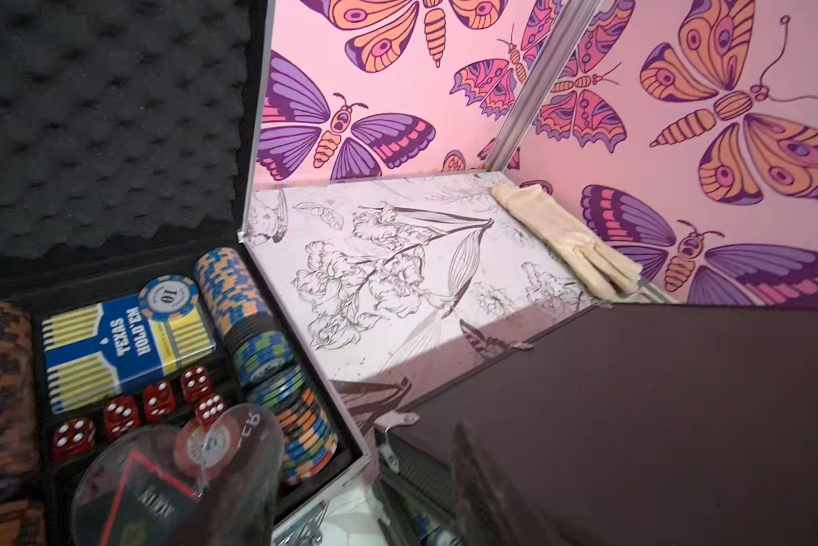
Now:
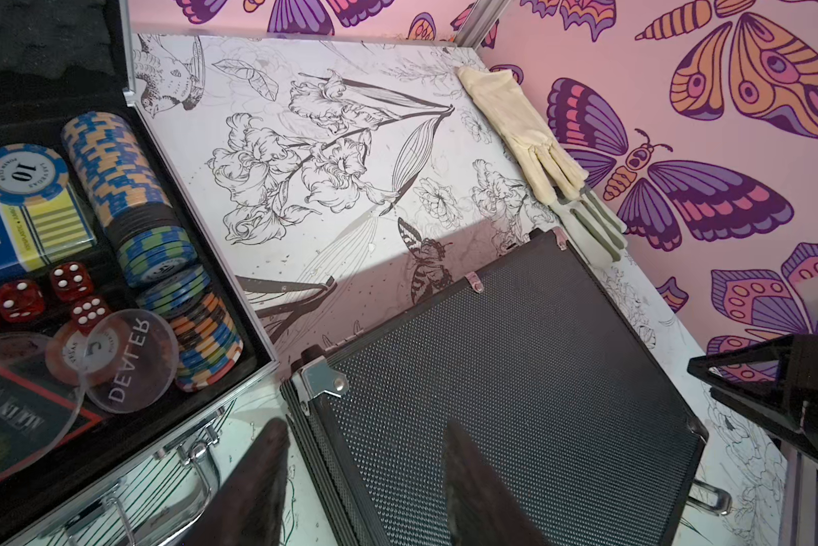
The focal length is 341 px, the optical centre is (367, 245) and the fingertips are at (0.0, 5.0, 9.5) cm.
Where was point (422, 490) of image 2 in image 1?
out of view
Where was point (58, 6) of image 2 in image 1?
[208, 180]
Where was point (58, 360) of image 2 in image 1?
[183, 454]
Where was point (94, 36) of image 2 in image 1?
[225, 196]
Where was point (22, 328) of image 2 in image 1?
[160, 423]
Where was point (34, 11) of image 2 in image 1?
[193, 185]
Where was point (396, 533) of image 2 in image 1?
out of view
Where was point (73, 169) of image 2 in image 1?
[201, 292]
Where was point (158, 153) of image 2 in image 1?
[260, 275]
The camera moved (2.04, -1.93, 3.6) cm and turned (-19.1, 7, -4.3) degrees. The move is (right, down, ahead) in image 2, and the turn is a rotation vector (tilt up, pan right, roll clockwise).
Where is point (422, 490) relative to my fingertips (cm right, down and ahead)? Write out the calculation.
Match in image 1: out of view, so can't triangulate
Depth by eye ≈ 19.2 cm
Right of the camera ≈ 3.1 cm
Down from the camera ≈ 13.0 cm
From the fingertips = (right, down, depth) − fingertips = (3.1, 13.0, 19.2) − (0.0, 5.0, 9.5) = (3.1, 8.0, 9.7) cm
Between the fingers? no
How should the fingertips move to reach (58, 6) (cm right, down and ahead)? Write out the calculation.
Match in image 1: (208, 180)
Lens distortion: small
Without the rotation = (208, 180) rotated by (19.1, -7, 4.3) degrees = (136, 21)
Shift in x = 136 − 58 = 78 px
Pixels from centre = 136 − 367 = -231 px
Depth = (focal length × move right − pixels from centre × move ahead) / shift = (341 × 2.04 − (-231) × 3.6) / 78 = (695.64 − (-831.6)) / 78 = 1527.24 / 78 = 19.6 cm
Right of the camera ≈ -17.8 cm
Down from the camera ≈ -12.9 cm
From the fingertips = (right, down, depth) − fingertips = (-17.8, -12.9, 19.6) − (0.0, 5.0, 9.5) = (-17.8, -17.9, 10.1) cm
Between the fingers? no
